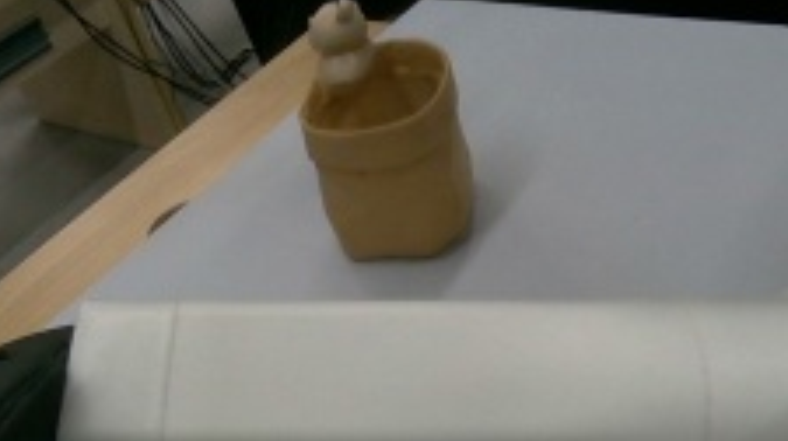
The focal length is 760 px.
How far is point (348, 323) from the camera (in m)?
0.08
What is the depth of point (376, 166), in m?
0.32
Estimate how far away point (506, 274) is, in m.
0.34
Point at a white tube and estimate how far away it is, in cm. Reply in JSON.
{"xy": [597, 397], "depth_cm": 8.0}
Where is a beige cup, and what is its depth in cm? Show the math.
Position in the image: (386, 229)
Edge pixels: (369, 60), (407, 256)
Apparent span = sqrt((407 - 369)**2 + (256 - 60)**2) = 200 px
Actual span ~ 9.2 cm
Distance from the camera = focal length * actual span / apparent span = 760 * 9.2 / 200 = 35.0 cm
